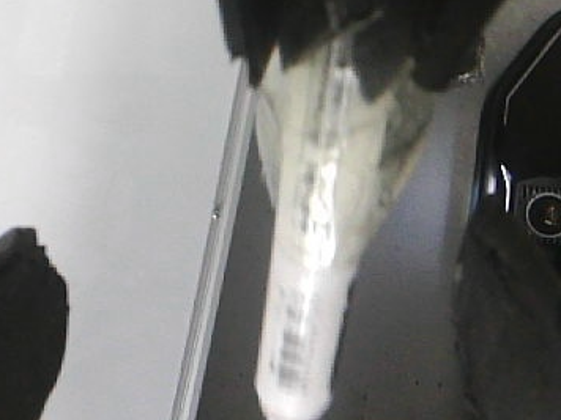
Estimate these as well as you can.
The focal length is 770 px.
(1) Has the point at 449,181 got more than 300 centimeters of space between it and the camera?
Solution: No.
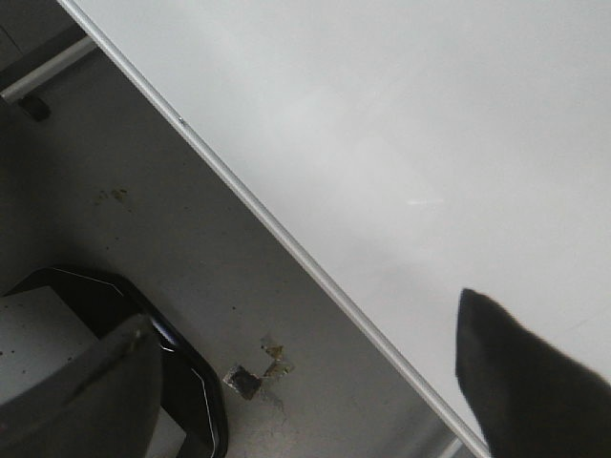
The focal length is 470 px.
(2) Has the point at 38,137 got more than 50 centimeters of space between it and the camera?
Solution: Yes.
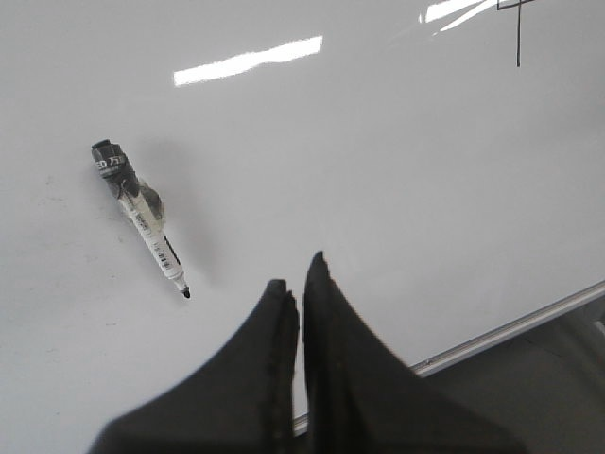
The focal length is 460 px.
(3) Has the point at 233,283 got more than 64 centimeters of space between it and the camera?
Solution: No.
